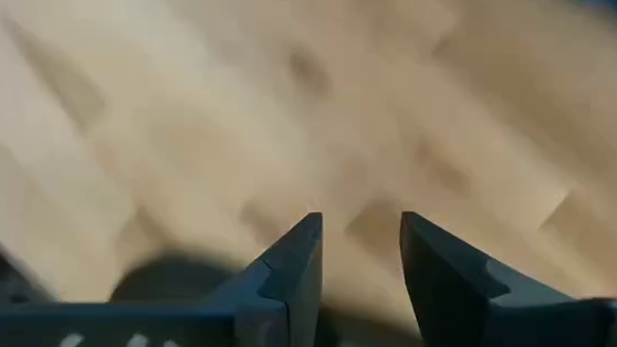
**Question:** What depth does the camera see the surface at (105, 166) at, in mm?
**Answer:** 279

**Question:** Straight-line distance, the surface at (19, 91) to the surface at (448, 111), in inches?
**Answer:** 12.9

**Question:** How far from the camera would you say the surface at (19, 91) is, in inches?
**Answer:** 11.4

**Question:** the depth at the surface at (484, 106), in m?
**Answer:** 0.252

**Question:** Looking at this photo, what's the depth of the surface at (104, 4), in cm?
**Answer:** 28.5

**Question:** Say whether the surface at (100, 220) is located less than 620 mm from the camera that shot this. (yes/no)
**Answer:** yes

